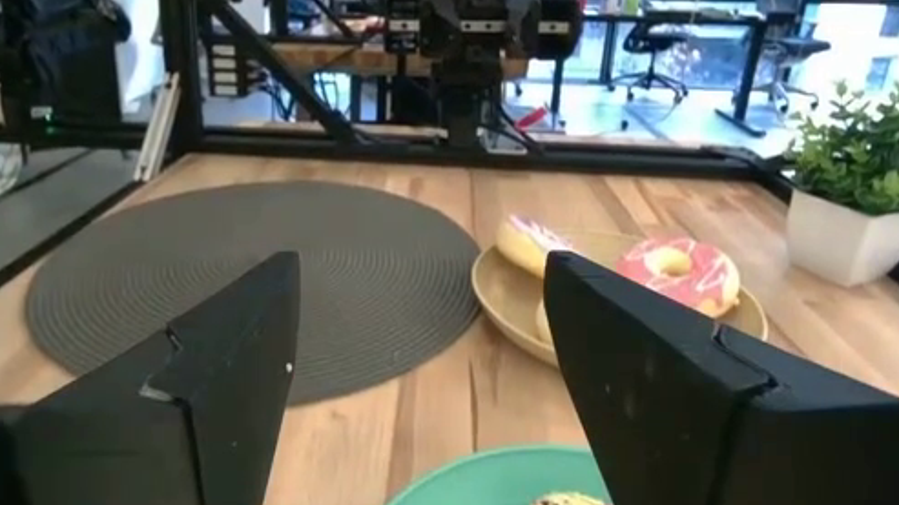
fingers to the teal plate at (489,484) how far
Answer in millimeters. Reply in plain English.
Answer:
The Euclidean distance from the gripper fingertips to the teal plate is 213 millimeters.
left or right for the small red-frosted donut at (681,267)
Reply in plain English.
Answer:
Horizontally, the small red-frosted donut at (681,267) is offset from the gripper to the right.
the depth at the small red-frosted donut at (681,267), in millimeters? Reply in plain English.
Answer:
The distance from the camera to the small red-frosted donut at (681,267) comes out to 433 millimeters.
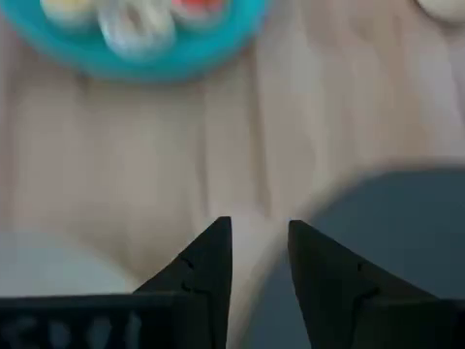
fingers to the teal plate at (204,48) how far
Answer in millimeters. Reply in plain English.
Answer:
The Euclidean distance from the gripper fingertips to the teal plate is 169 millimeters.
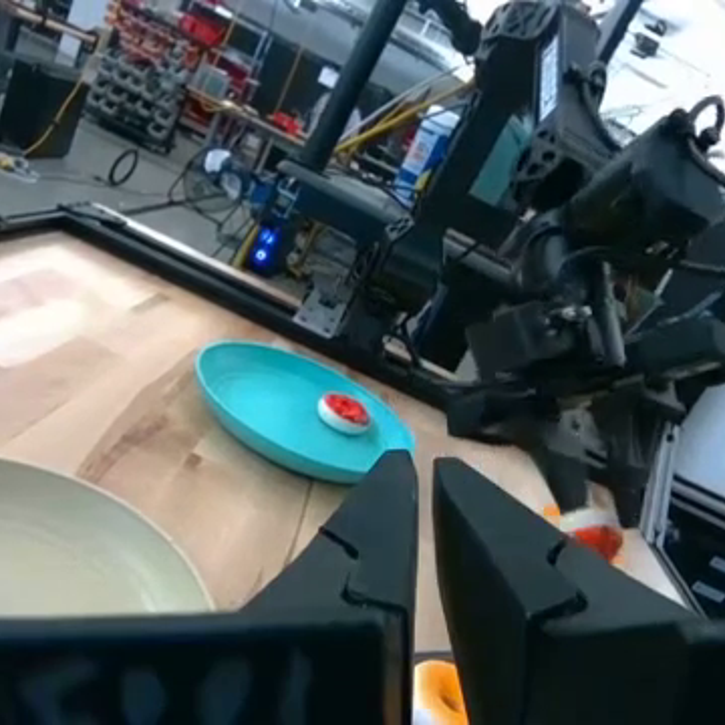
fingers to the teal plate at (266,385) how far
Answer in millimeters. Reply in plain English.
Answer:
The Euclidean distance from the gripper fingertips to the teal plate is 407 millimeters.
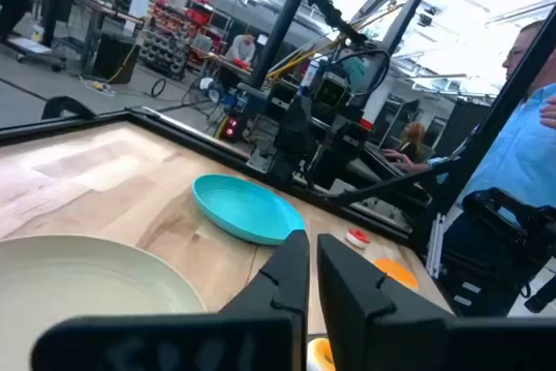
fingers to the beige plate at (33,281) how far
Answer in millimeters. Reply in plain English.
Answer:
The Euclidean distance from the gripper fingertips to the beige plate is 237 millimeters.
